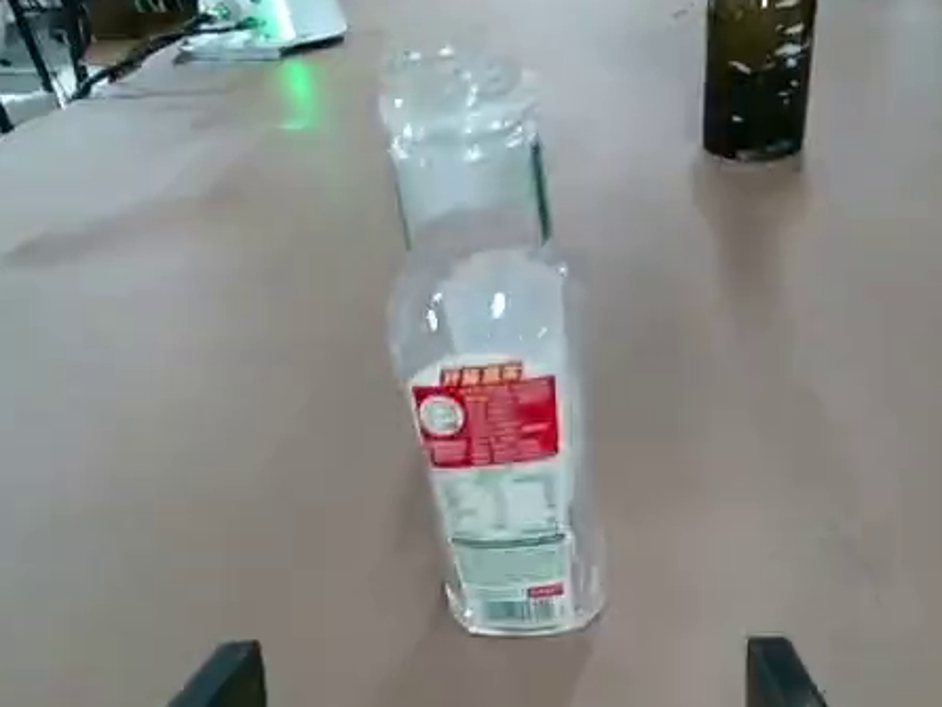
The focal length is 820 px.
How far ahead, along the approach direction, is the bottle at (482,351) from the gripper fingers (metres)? 0.073
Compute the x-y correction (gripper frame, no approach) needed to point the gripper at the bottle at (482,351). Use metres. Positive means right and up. -0.012, 0.048
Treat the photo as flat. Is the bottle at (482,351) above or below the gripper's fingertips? above
